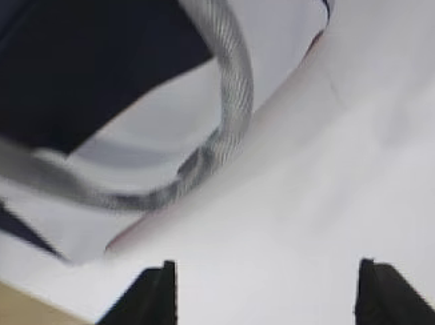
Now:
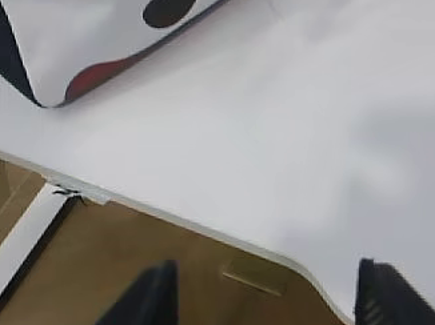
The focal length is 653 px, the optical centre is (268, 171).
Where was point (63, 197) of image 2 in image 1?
hidden
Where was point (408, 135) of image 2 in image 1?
out of view
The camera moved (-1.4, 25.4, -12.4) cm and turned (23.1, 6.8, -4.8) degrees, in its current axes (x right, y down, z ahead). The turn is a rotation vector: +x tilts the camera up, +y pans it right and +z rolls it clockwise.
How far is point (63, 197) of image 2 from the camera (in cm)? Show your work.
Match in image 1: hidden, so can't triangulate
Depth ~ 135.9 cm
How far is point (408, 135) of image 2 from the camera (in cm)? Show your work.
Match in image 1: out of view, so can't triangulate
Depth ~ 45.9 cm
